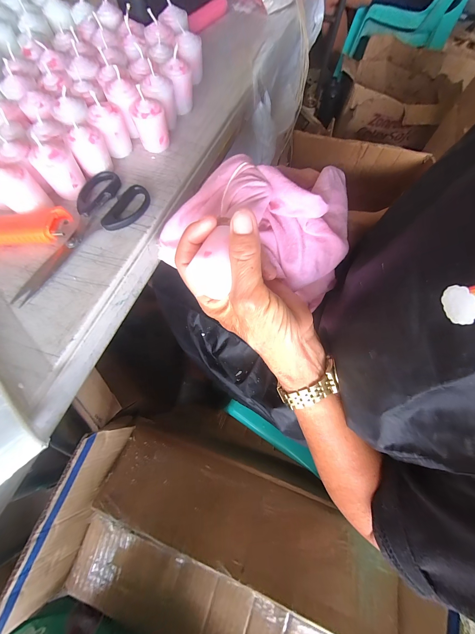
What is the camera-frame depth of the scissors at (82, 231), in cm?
25.4
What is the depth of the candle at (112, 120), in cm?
27.5
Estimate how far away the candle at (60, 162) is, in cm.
25.1
